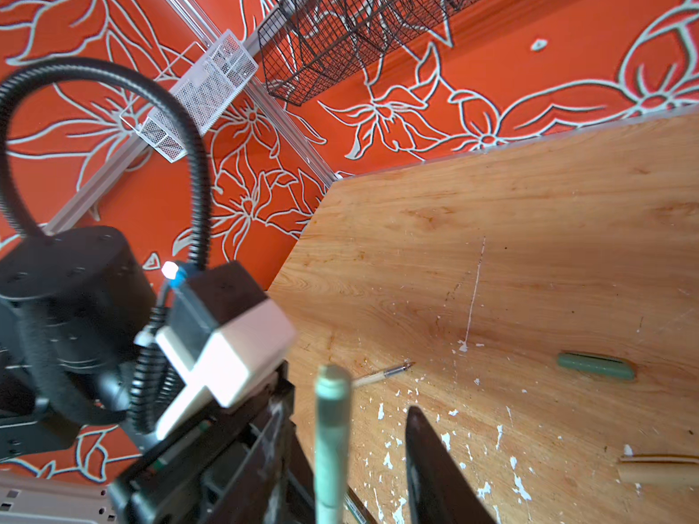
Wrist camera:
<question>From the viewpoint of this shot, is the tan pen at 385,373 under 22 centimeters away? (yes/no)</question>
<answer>No.</answer>
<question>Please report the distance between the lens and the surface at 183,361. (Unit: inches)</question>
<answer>Approx. 4.9 inches.</answer>
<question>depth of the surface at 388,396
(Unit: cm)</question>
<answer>Approx. 42.7 centimeters.</answer>
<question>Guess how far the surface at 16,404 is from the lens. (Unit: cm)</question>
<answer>Approx. 18.3 centimeters.</answer>
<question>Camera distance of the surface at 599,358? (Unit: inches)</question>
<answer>Approx. 11.9 inches.</answer>
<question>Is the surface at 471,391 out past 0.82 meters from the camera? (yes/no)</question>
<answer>No.</answer>
